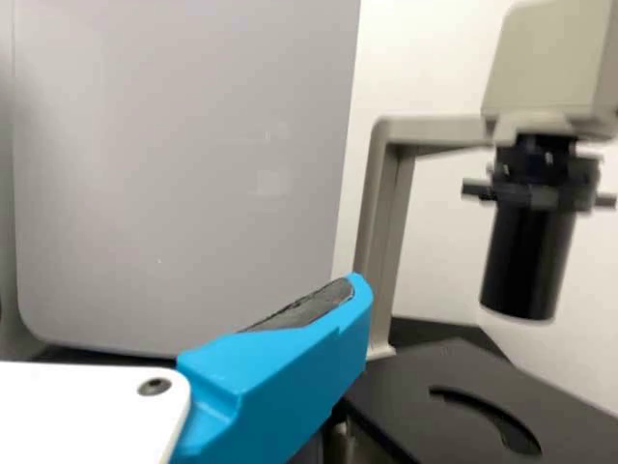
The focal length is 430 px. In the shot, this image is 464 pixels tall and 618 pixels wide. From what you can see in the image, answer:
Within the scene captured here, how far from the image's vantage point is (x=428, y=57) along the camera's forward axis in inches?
32.75

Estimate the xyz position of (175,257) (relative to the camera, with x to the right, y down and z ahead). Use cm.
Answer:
(-10.8, 2.1, 35.3)

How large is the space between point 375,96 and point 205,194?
0.597m

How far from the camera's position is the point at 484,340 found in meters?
0.924

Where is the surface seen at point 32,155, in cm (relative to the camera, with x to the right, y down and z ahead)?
(-21.6, -6.0, 34.2)

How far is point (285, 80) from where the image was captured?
12.91 inches

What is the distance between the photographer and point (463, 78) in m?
0.836

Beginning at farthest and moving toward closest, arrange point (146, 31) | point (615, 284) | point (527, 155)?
point (615, 284) > point (146, 31) > point (527, 155)

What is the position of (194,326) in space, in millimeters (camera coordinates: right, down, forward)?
(-96, 79, 365)

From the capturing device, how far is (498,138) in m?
0.254

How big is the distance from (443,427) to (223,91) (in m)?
0.278

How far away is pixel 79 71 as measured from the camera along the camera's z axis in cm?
33.3

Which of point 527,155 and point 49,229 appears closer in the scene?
point 527,155

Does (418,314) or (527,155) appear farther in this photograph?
(418,314)

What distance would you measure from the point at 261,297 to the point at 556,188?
0.740ft

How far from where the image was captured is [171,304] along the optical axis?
0.362 meters

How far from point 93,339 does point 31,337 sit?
5.7 cm

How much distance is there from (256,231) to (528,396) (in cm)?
23.5

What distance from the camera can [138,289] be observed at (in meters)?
0.359

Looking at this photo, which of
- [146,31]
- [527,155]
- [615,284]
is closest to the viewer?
[527,155]

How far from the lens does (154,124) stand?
33.7 cm

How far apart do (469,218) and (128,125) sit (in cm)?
74.6

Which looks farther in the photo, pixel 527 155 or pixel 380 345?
pixel 380 345
